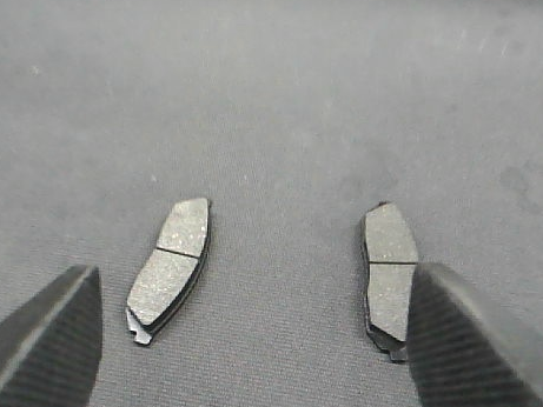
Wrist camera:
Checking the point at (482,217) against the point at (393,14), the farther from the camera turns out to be the point at (393,14).
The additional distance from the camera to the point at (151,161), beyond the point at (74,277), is 360 millimetres.
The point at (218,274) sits 407 millimetres from the camera.
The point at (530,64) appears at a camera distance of 536 millimetres.
